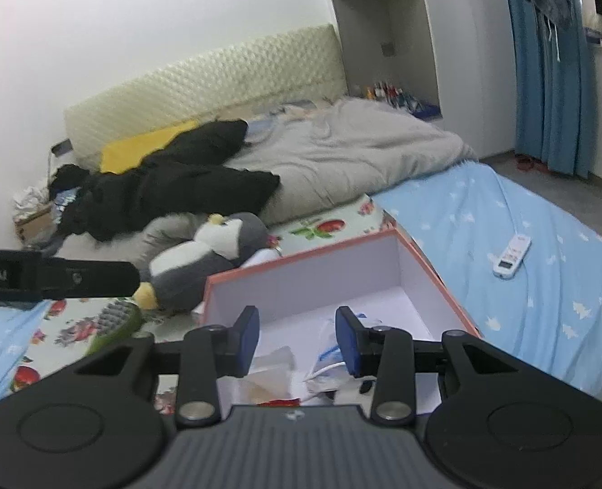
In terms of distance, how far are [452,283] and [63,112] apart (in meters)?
2.384

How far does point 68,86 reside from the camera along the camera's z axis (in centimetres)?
163.5

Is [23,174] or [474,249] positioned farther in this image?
[23,174]

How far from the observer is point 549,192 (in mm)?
1636

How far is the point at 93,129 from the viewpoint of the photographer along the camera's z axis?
5.735ft

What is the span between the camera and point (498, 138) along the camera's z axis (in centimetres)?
196.6

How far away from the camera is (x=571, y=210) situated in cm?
144.8

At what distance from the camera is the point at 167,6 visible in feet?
5.190

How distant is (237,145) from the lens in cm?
107.9

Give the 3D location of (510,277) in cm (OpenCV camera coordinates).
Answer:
(36.3, 5.9, 49.8)

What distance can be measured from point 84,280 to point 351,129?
1.164 m

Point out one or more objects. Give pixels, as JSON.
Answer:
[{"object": "mask", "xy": [327, 357]}]

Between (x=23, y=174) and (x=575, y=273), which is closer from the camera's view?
(x=575, y=273)

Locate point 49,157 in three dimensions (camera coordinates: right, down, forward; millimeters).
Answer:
(-1721, -582, 1774)

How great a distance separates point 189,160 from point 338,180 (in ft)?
1.497

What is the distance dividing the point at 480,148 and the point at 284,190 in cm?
177.6

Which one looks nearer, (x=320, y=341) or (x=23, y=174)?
(x=320, y=341)

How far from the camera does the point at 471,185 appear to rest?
793mm
